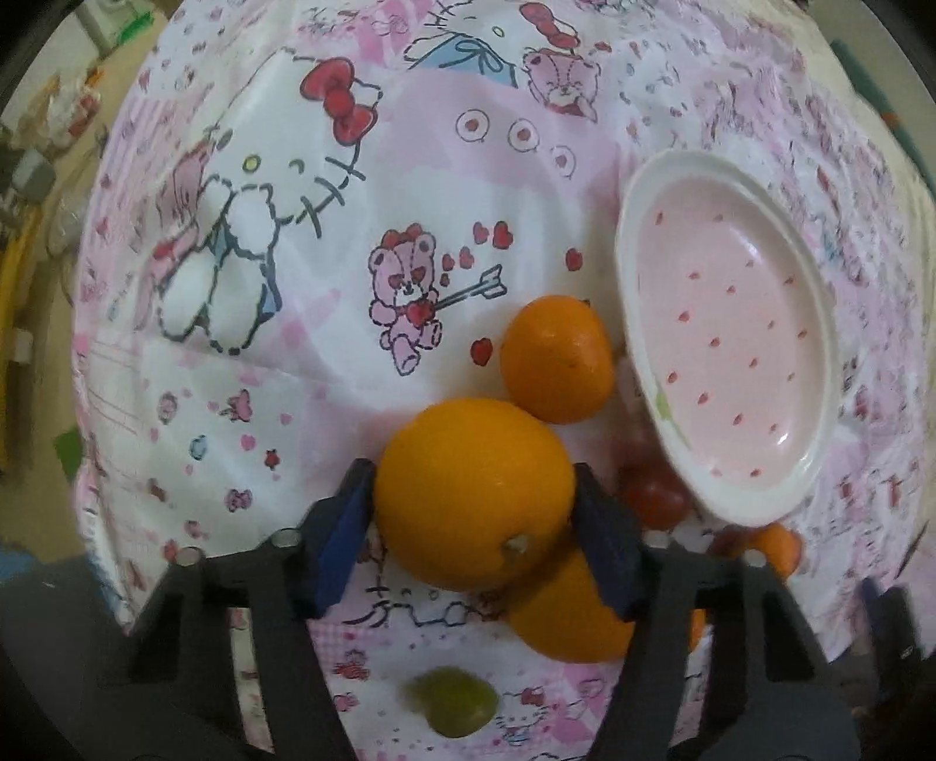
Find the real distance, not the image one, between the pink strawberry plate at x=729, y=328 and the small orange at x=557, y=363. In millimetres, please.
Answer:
about 131 mm
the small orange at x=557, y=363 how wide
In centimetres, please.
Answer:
about 3.7 cm
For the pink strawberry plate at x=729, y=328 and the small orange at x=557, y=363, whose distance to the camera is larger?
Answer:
the pink strawberry plate
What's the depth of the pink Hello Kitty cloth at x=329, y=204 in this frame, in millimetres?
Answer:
about 113 mm
